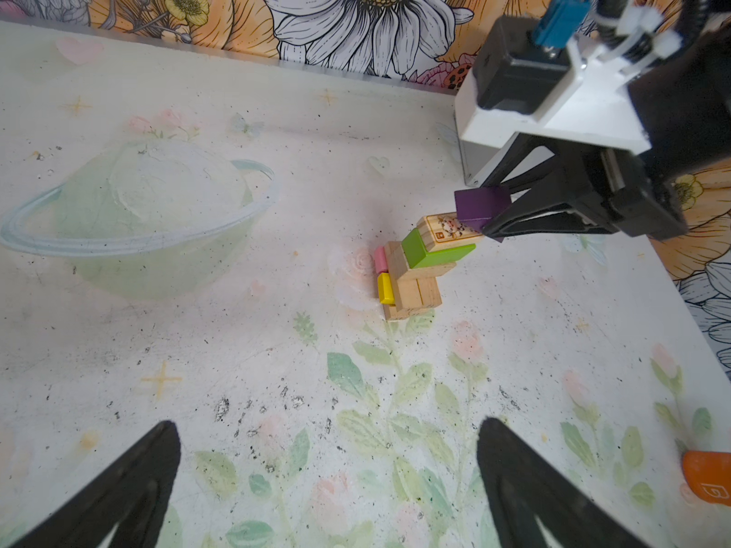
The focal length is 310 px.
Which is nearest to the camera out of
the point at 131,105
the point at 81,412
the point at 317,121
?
the point at 81,412

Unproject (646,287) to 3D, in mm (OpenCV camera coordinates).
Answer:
(453, 19, 562)

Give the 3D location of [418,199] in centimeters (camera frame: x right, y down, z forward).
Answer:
(7.4, -10.2, 46.0)

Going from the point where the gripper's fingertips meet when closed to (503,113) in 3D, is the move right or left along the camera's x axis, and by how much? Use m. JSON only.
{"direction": "right", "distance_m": 0.079}

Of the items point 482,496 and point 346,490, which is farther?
point 482,496

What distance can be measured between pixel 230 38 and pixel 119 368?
18.41 inches

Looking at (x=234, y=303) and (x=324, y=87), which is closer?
(x=234, y=303)

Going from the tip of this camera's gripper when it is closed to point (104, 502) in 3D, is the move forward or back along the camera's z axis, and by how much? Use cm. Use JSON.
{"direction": "back", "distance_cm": 3.4}

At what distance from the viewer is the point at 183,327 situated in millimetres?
285

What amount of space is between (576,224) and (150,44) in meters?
0.558

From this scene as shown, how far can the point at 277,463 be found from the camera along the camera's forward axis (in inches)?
10.82

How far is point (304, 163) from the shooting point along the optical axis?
1.349 ft

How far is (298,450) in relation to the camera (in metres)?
0.285

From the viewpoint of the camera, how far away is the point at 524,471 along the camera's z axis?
81 millimetres

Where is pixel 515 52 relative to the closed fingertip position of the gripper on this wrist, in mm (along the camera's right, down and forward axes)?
(77, -139, 46)

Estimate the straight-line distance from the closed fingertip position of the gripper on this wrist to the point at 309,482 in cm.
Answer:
22.8

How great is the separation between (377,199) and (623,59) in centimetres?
29.7

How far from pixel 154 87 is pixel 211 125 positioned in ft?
0.291

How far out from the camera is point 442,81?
24.05 inches

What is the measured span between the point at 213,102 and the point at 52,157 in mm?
194

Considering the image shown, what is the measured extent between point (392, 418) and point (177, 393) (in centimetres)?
21.0

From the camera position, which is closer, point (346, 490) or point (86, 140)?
point (346, 490)

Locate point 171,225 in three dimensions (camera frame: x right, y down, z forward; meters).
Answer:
(-0.213, -0.049, 0.315)

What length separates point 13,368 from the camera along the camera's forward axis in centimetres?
22.6

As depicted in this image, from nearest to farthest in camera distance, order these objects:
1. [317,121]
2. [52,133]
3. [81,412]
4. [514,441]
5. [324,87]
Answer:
[514,441] → [81,412] → [52,133] → [317,121] → [324,87]

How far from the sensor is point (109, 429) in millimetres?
238

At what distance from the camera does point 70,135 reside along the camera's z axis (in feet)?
1.017
